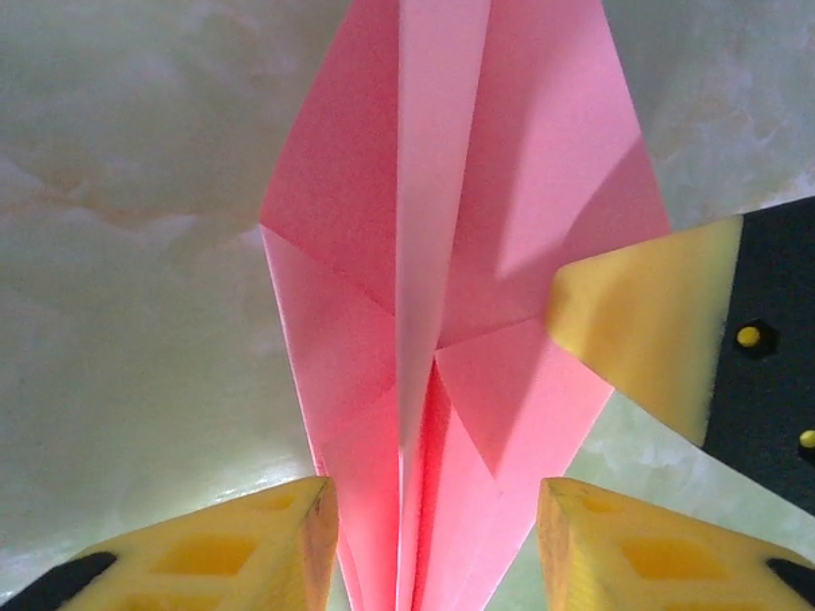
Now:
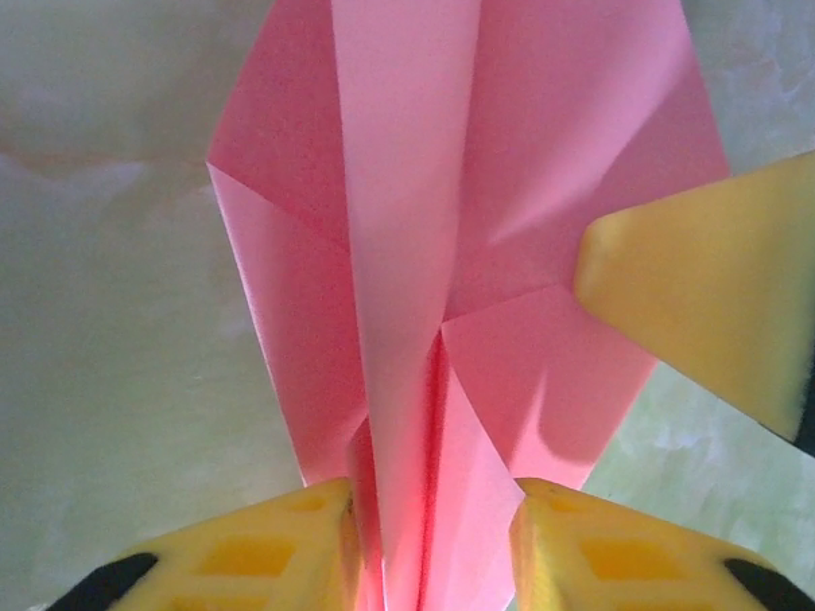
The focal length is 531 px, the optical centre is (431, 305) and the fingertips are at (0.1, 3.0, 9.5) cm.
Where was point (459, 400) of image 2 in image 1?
[450, 416]
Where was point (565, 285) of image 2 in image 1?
[538, 320]
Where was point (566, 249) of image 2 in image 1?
[539, 290]
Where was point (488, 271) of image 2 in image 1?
[475, 307]
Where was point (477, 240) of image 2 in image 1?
[465, 282]
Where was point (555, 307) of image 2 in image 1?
[530, 338]
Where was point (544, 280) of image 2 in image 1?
[521, 316]
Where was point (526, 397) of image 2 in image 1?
[508, 415]
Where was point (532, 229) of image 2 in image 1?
[511, 273]
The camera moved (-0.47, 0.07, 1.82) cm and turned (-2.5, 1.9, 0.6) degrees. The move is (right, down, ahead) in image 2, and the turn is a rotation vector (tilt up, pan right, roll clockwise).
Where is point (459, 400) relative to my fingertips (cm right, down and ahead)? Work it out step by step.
Same point in image 1: (450, 416)
Lens distortion: small
Without the rotation = (450, 416) rotated by (2.5, -1.9, -0.6) degrees = (433, 392)
Shift in x = 433 − 459 = -26 px
Pixels from centre = 433 − 431 = 2 px
Depth = (focal length × move right − pixels from centre × move ahead) ÷ shift = (531 × (-0.47) − 2 × 1.82) ÷ (-26) = (-249.57 − 3.64) ÷ (-26) = -253.21 ÷ (-26) = 9.7 cm
Right of the camera = (x − centre x) × depth ÷ focal length = (459 − 431) × 9.7 ÷ 531 = 0.5 cm
Down from the camera = (y − centre y) × depth ÷ focal length = (400 − 305) × 9.7 ÷ 531 = 1.7 cm
From the fingertips = (right, down, depth) − fingertips = (0.5, 1.7, 9.7) − (0.1, 3.0, 9.5) = (0.4, -1.3, 0.2) cm
Between the fingers? maybe
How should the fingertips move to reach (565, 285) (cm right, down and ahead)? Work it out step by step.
Same point in image 1: (538, 320)
Lens distortion: small
Without the rotation = (538, 320) rotated by (2.5, -1.9, -0.6) degrees = (520, 296)
Shift in x = 520 − 565 = -45 px
Pixels from centre = 520 − 431 = 89 px
Depth = (focal length × move right − pixels from centre × move ahead) ÷ shift = (531 × (-0.47) − 89 × 1.82) ÷ (-45) = (-249.57 − 161.98) ÷ (-45) = -411.55 ÷ (-45) = 9.1 cm
Right of the camera = (x − centre x) × depth ÷ focal length = (565 − 431) × 9.1 ÷ 531 = 2.3 cm
Down from the camera = (y − centre y) × depth ÷ focal length = (285 − 305) × 9.1 ÷ 531 = -0.3 cm
From the fingertips = (right, down, depth) − fingertips = (2.3, -0.3, 9.1) − (0.1, 3.0, 9.5) = (2.2, -3.3, -0.4) cm
Between the fingers? no
